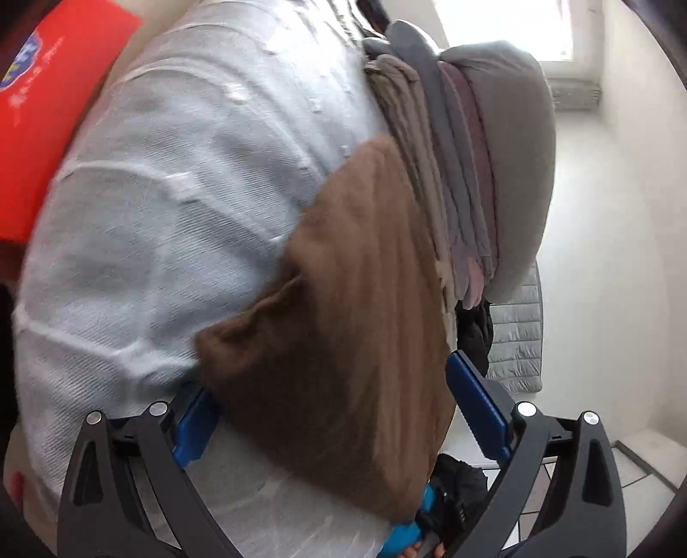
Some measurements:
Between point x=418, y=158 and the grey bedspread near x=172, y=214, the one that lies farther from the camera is point x=418, y=158.
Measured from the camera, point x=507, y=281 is 79.0 cm away.
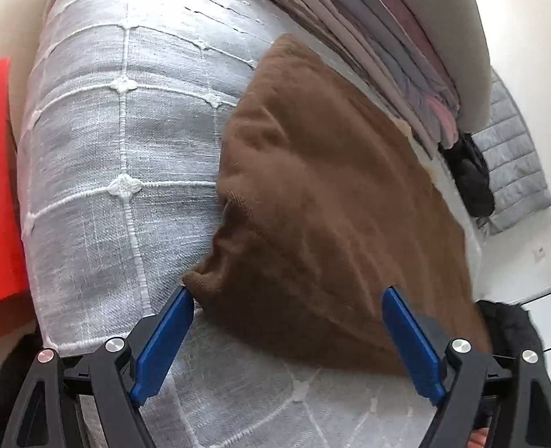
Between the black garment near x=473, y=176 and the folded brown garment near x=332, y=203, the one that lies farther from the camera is the black garment.
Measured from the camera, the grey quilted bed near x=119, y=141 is 13.7 cm away.
